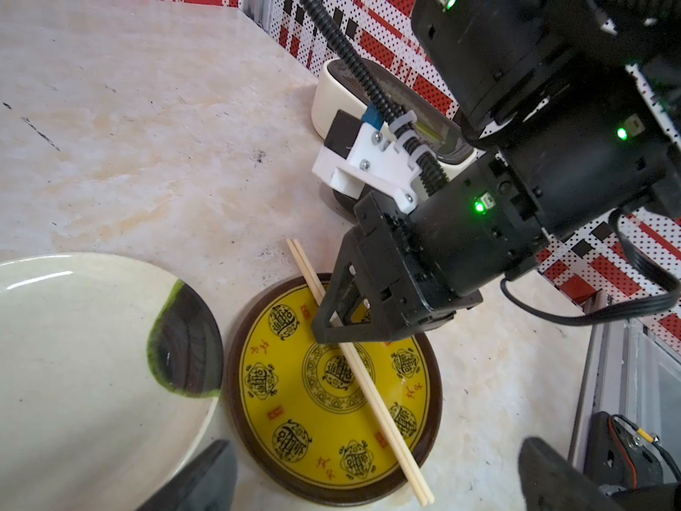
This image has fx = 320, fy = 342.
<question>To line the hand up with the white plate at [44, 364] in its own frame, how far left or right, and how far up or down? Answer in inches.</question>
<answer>left by 6.9 inches; down by 1.0 inches</answer>
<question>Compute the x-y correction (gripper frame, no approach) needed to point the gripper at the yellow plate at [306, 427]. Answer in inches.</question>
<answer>left by 1.7 inches; down by 3.2 inches</answer>
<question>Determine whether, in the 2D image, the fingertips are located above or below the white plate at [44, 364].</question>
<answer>below</answer>
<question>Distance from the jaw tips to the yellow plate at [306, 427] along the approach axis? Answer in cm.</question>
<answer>approx. 7.6 centimeters</answer>
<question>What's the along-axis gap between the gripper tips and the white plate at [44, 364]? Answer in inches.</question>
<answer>approx. 2.7 inches</answer>
